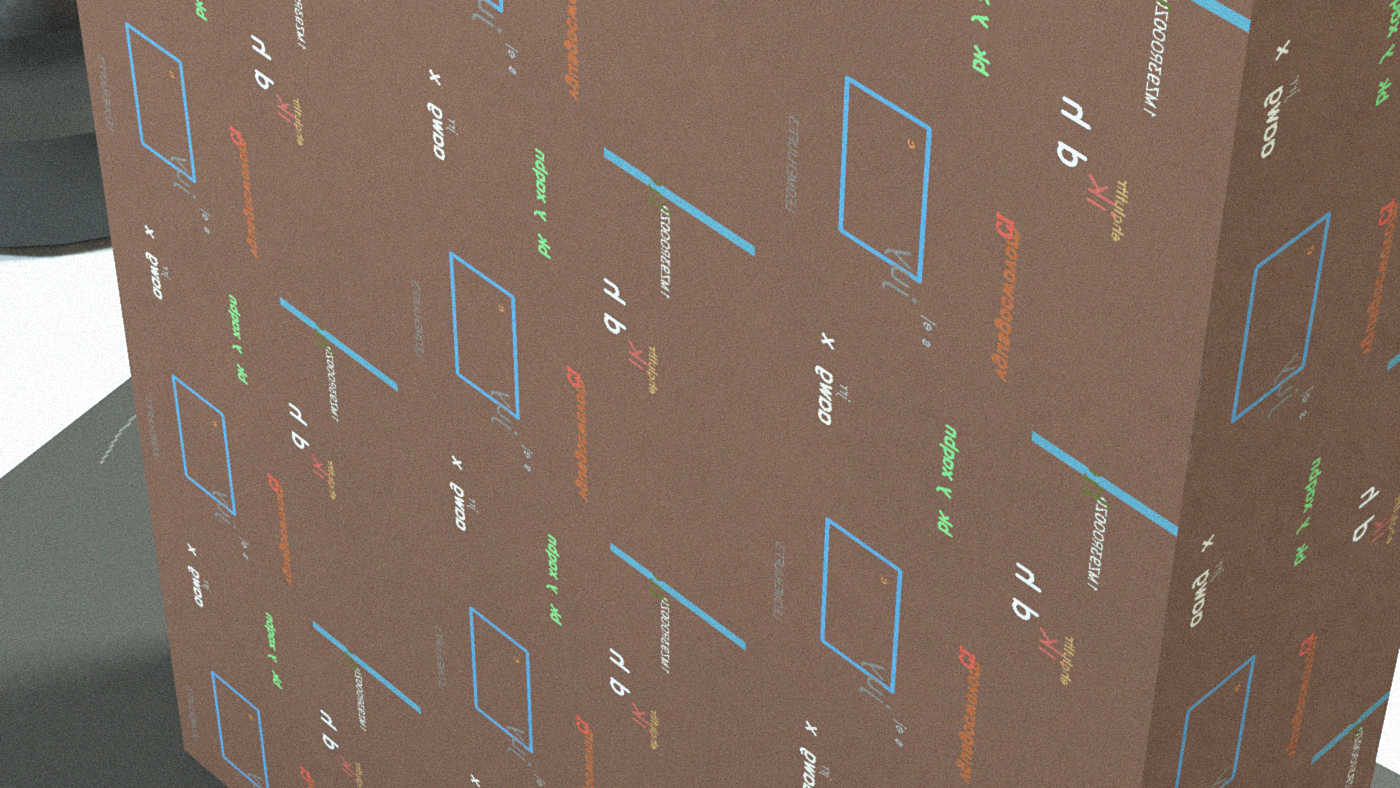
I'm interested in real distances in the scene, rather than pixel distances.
The distance from the spot at (533, 636) to the spot at (931, 190) is 14 centimeters.
The z-distance from the camera to the spot at (1201, 256) is 35 centimeters.
The depth gap between the spot at (931, 190) and the farther spot at (533, 636) is 12 centimeters.
Of the spot at (585, 712) and the spot at (110, 322), the more distant from the viewpoint is the spot at (110, 322).
